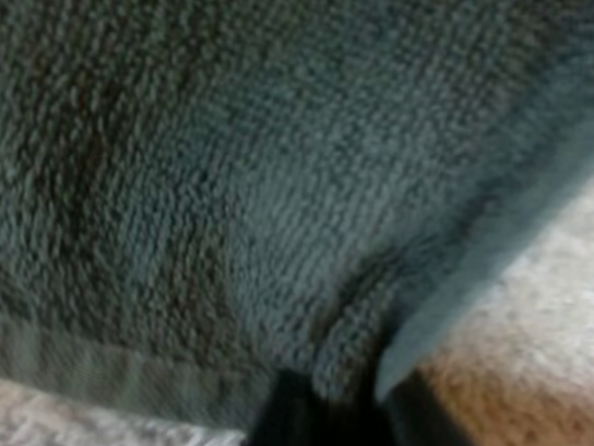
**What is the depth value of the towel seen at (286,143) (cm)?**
Roughly 11.9 centimetres from the viewpoint.

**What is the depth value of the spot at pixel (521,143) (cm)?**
Roughly 11.7 centimetres from the viewpoint.

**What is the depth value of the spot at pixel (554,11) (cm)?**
Roughly 11.1 centimetres from the viewpoint.

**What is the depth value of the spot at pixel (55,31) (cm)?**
Roughly 11.4 centimetres from the viewpoint.

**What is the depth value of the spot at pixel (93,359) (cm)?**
Roughly 13.6 centimetres from the viewpoint.

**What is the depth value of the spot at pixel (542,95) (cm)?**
Roughly 11.5 centimetres from the viewpoint.

